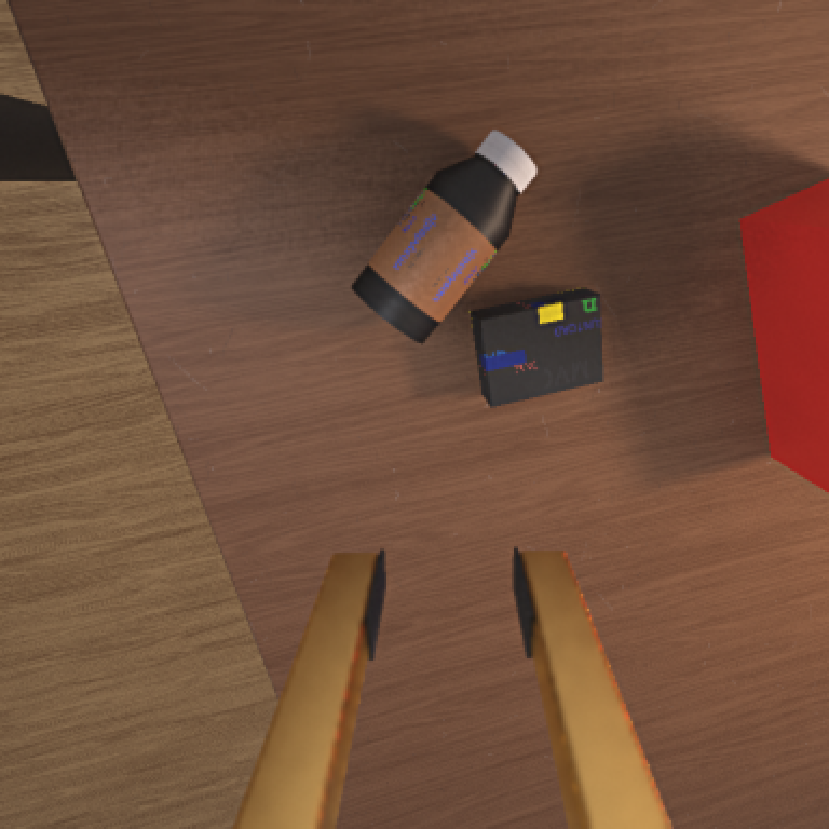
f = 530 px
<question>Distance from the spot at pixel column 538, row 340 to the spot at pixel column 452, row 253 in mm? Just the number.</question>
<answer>81</answer>
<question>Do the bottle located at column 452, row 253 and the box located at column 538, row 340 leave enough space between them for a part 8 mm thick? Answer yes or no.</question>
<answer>Yes</answer>
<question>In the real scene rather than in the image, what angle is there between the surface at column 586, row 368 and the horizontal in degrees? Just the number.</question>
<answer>0</answer>
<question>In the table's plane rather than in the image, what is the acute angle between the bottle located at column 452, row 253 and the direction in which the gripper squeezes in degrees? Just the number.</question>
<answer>49</answer>
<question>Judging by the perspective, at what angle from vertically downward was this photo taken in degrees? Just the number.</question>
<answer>25</answer>
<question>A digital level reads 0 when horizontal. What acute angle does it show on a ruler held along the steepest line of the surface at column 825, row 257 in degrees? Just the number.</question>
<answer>90</answer>
